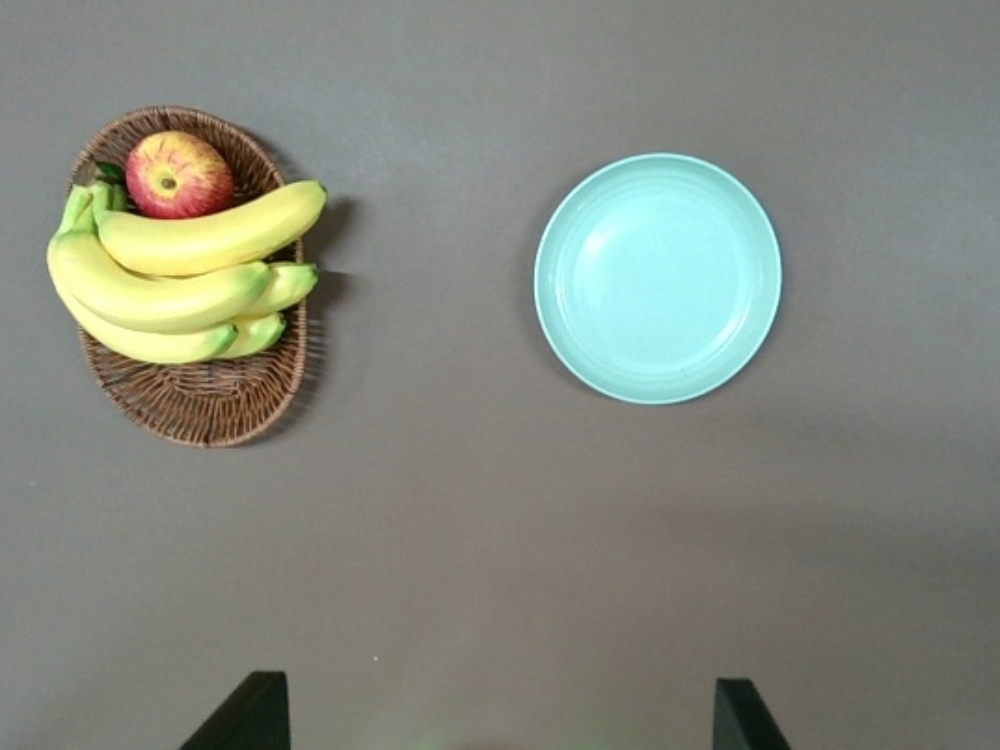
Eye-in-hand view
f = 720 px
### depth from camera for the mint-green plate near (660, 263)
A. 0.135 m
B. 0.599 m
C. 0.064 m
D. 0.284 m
B.

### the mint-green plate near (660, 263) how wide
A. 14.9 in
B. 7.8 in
B.

